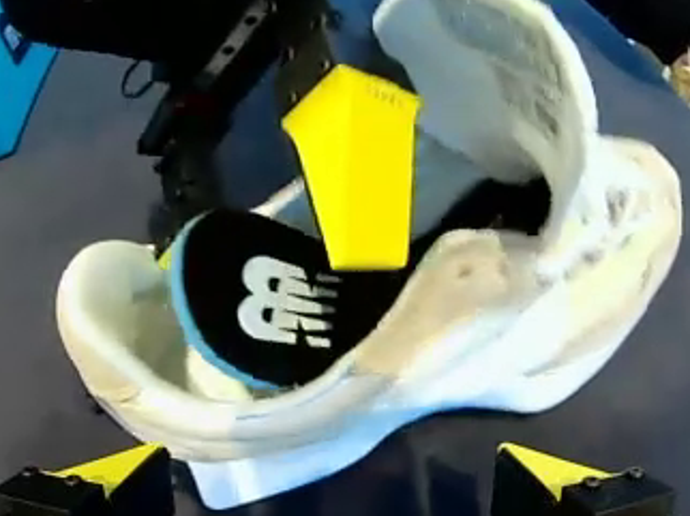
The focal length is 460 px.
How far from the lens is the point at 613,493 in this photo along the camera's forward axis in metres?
0.065

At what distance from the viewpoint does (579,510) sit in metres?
0.065

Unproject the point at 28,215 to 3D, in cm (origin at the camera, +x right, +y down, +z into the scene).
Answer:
(-22.9, -3.4, 27.1)

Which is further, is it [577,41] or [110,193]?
[577,41]

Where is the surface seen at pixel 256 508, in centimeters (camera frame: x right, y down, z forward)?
(-4.0, 11.3, 18.0)

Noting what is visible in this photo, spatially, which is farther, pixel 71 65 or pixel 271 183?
pixel 71 65

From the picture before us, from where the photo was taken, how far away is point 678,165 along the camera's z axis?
300 mm

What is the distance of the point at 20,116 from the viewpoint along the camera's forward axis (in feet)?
1.052

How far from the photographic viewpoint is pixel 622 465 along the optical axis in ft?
0.607

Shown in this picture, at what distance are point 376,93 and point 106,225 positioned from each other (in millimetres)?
221

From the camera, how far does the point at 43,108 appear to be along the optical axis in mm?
340

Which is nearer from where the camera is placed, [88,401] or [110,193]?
[88,401]

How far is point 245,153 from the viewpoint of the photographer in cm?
29.5

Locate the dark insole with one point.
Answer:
(262, 305)

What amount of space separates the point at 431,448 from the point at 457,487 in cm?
2.3

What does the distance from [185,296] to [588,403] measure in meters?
0.201

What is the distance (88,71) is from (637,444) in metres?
0.523

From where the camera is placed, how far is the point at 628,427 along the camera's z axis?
0.642 feet
